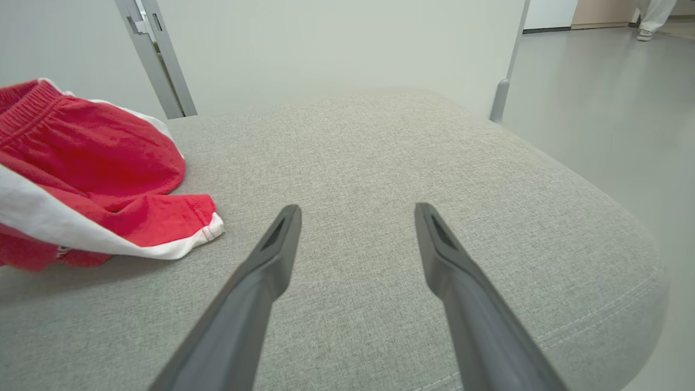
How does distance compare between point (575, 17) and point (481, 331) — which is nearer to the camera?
point (481, 331)

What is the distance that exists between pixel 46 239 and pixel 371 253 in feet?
0.723

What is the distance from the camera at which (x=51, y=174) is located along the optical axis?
0.696 feet

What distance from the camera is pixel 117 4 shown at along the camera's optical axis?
0.572m

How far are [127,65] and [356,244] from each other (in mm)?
748

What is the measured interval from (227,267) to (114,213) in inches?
3.82

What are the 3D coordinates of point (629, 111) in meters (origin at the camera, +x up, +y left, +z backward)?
(0.504, -1.687, -1.630)

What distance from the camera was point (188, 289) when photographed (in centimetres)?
20.3

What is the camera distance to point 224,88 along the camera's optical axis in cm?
72.9

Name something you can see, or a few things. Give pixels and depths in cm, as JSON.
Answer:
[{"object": "garment", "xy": [82, 174], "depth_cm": 22.8}]

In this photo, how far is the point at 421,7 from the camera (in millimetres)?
741

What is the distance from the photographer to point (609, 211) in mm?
265

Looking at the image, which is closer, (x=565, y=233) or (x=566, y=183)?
(x=565, y=233)

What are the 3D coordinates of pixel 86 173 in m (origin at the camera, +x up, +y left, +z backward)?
(0.018, 0.219, -0.230)

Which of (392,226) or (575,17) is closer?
(392,226)

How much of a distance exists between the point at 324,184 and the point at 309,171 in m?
0.028

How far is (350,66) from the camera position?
0.783 meters

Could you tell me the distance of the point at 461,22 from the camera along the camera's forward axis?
79.4cm
